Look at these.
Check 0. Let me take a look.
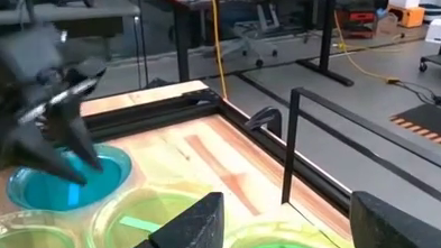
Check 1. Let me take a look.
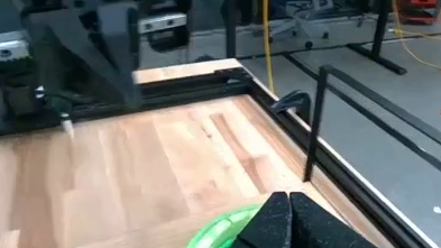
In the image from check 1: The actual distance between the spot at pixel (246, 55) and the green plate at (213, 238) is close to 302.6 centimetres.
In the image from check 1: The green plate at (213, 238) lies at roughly 31.0 centimetres from the camera.
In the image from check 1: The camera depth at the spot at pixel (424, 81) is 277.7 centimetres.
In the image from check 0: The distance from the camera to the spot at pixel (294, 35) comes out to 425.9 centimetres.
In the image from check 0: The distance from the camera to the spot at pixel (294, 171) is 51.7 centimetres.
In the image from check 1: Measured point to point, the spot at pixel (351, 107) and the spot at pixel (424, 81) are 80.6 centimetres apart.
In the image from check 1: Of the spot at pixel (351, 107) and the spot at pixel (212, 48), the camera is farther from the spot at pixel (212, 48).
